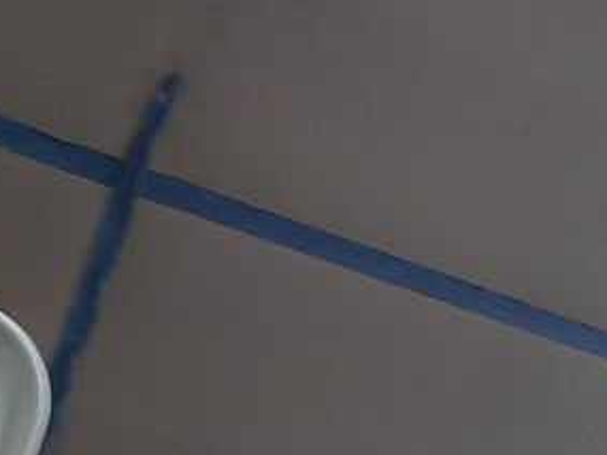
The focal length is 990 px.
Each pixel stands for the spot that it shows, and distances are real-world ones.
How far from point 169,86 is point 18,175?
2.33 inches

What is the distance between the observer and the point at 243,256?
34.2cm

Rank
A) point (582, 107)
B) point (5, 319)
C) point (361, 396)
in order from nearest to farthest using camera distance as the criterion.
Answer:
point (5, 319)
point (361, 396)
point (582, 107)

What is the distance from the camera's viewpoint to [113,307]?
326 mm

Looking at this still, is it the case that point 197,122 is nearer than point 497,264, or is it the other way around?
point 197,122

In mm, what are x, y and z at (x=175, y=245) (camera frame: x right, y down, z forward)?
(-43, 6, 334)

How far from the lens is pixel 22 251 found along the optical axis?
1.038ft

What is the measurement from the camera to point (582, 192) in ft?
1.281

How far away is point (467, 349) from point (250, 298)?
0.087 metres

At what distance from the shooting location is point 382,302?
360mm

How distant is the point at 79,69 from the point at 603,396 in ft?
0.767

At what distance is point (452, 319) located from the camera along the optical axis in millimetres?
370

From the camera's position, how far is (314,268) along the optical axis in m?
0.351

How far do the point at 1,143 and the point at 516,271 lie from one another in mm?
194

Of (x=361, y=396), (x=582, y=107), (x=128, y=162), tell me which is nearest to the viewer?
(x=128, y=162)

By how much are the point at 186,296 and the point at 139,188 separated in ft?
0.131

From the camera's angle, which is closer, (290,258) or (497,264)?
(290,258)

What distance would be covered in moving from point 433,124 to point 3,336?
17.1 cm

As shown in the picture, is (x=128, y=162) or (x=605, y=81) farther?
(x=605, y=81)

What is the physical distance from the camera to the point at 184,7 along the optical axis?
0.337m

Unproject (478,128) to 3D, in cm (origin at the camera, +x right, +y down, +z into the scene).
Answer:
(6.4, -3.6, 37.5)

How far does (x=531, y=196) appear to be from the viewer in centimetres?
38.3

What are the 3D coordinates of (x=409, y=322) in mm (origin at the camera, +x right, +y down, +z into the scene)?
(39, 35, 364)
